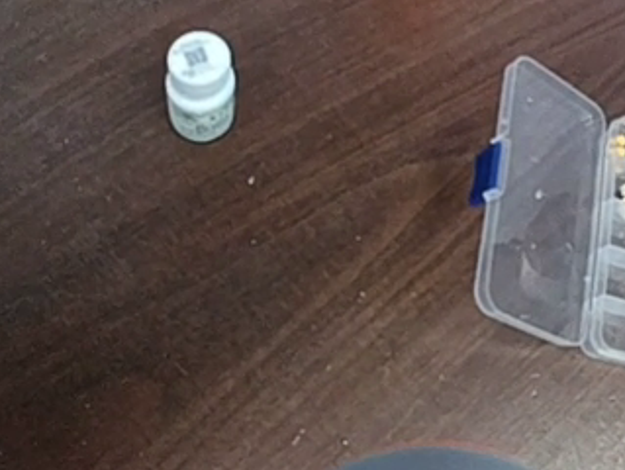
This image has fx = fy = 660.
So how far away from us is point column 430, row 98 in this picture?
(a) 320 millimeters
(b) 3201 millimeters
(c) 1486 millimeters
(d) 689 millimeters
a
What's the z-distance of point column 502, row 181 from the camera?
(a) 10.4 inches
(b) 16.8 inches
a
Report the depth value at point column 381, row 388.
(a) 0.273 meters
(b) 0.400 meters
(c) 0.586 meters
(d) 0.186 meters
a
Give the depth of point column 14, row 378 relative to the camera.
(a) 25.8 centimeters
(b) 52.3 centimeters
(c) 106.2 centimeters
a
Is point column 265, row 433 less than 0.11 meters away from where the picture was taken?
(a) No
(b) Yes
a
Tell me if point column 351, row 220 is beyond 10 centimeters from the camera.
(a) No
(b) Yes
b
